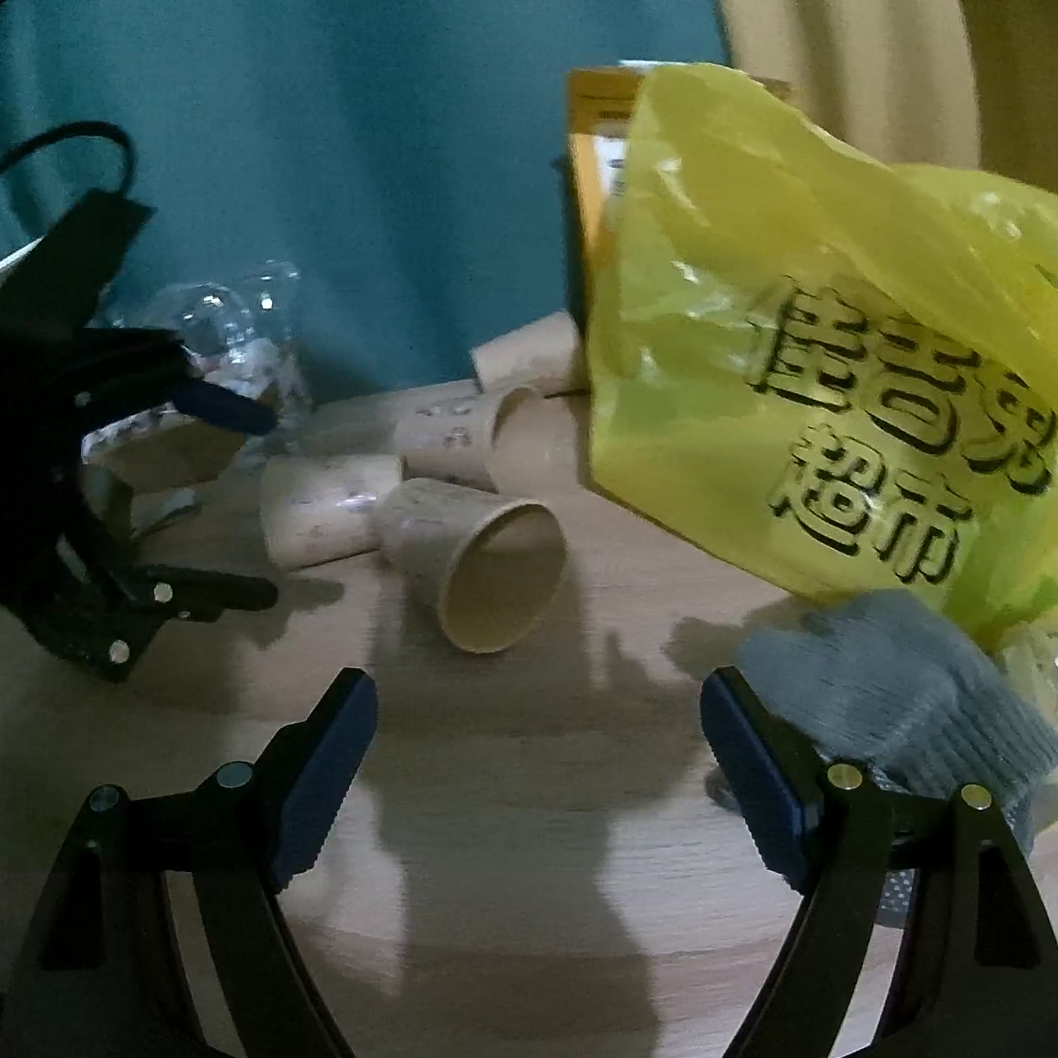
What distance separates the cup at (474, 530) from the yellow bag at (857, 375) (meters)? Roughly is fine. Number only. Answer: 0.19
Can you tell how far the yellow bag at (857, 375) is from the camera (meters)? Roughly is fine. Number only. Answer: 0.19
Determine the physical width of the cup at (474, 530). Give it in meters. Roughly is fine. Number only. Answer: 0.07
